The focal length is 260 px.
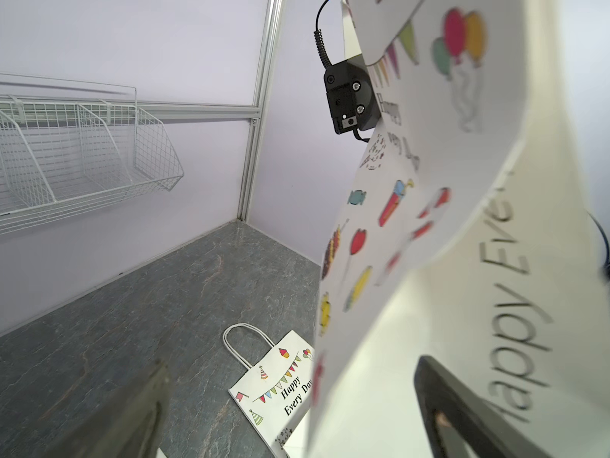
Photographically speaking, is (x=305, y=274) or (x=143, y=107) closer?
(x=143, y=107)

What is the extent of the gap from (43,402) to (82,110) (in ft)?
1.51

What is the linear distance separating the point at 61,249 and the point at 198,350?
0.35m

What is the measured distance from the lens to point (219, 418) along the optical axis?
0.45m

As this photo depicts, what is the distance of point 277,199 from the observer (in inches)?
37.15

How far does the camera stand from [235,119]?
31.75 inches

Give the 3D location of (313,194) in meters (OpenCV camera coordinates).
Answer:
(0.025, -0.112, 0.871)

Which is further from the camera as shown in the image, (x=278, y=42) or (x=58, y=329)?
(x=278, y=42)

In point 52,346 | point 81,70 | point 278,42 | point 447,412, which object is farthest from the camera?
point 278,42

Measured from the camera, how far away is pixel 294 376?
1.790 feet

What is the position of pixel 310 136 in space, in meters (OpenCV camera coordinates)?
(0.016, -0.277, 0.823)

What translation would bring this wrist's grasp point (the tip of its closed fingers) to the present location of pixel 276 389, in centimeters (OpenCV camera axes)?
(-5.1, 24.9, 41.6)

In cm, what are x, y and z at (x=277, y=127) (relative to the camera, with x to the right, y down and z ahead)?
(-9.5, -32.6, 87.0)

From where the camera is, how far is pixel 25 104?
1.176 feet

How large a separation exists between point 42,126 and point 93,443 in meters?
0.55

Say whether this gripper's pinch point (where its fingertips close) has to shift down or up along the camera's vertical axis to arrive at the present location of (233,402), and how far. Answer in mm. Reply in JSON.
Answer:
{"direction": "down", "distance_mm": 252}

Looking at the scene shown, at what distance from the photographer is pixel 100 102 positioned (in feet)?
1.47

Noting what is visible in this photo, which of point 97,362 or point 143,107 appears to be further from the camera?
point 143,107

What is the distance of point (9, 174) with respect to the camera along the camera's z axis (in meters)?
0.39

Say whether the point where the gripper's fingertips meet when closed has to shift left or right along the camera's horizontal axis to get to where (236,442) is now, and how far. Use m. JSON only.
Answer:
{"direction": "left", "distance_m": 0.109}

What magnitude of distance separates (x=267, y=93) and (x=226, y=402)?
0.82m

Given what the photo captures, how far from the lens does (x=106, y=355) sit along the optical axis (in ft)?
1.54

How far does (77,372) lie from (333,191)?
28.81 inches

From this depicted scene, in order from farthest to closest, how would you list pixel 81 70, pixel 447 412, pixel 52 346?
pixel 52 346 → pixel 81 70 → pixel 447 412

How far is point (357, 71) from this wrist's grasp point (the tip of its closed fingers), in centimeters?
26.1

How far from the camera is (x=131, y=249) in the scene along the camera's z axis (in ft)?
2.13

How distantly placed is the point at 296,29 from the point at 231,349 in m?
0.83
